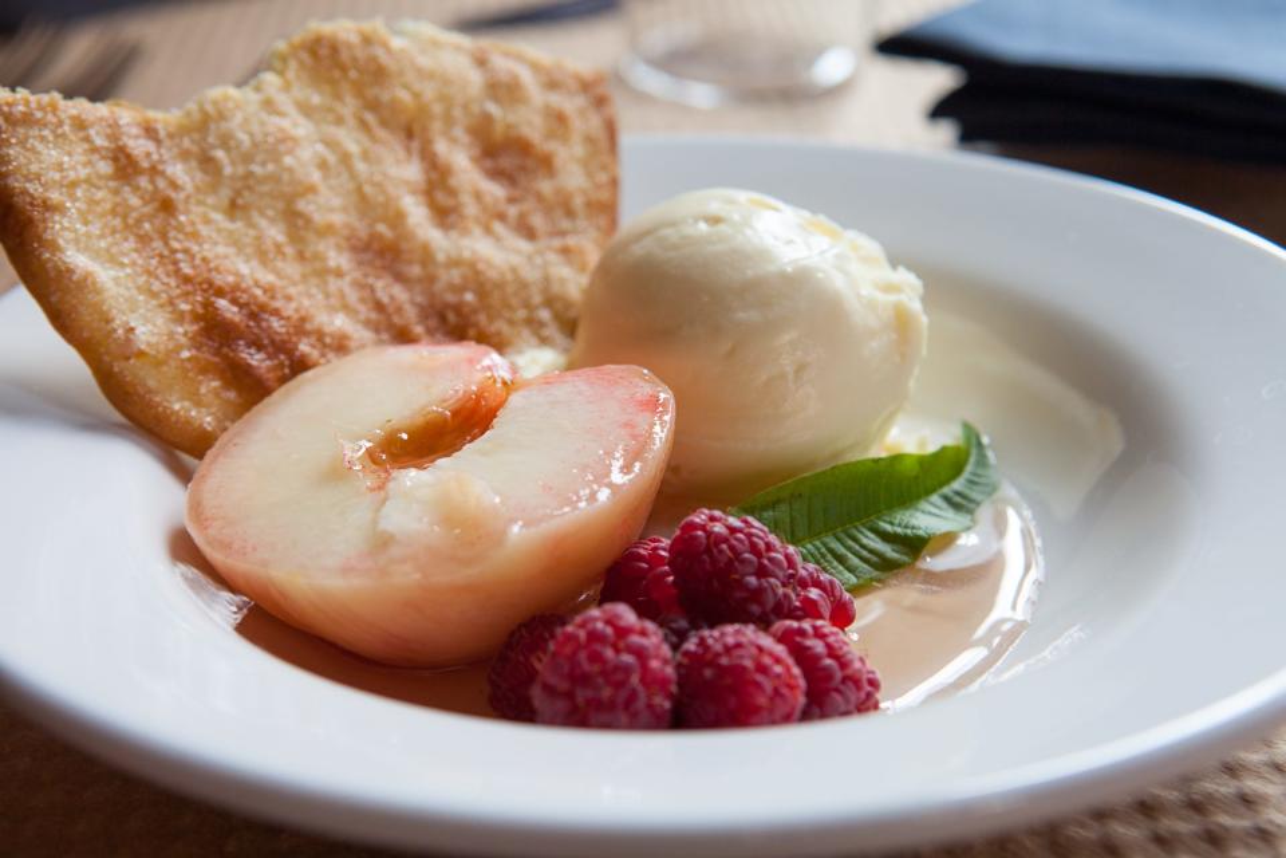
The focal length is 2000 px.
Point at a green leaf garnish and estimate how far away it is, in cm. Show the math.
Location: (880, 507)
Endpoints: (733, 512), (998, 477)
Size in the image = √((998 - 733)² + (512 - 477)²) = 267 px
True size ≈ 4.0 cm
Depth = focal length × true size / size in the image = 2000 × 4.0 / 267 = 30.0 cm
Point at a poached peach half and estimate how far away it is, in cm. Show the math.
Location: (432, 496)
Endpoints: (190, 532), (669, 452)
Size in the image = √((669 - 190)² + (532 - 452)²) = 486 px
True size ≈ 6.5 cm
Depth = focal length × true size / size in the image = 2000 × 6.5 / 486 = 26.7 cm
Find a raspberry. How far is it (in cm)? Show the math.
Location: (607, 673)
Endpoints: (532, 688), (673, 660)
Size in the image = √((673 - 532)² + (688 - 660)²) = 144 px
True size ≈ 1.7 cm
Depth = focal length × true size / size in the image = 2000 × 1.7 / 144 = 23.6 cm
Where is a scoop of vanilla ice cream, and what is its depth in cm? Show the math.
Location: (756, 337)
Endpoints: (600, 262), (900, 404)
Size in the image = √((900 - 600)² + (404 - 262)²) = 332 px
True size ≈ 5.3 cm
Depth = focal length × true size / size in the image = 2000 × 5.3 / 332 = 31.9 cm
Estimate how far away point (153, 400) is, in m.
0.29
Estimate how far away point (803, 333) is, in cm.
31.4
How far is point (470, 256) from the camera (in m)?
0.34
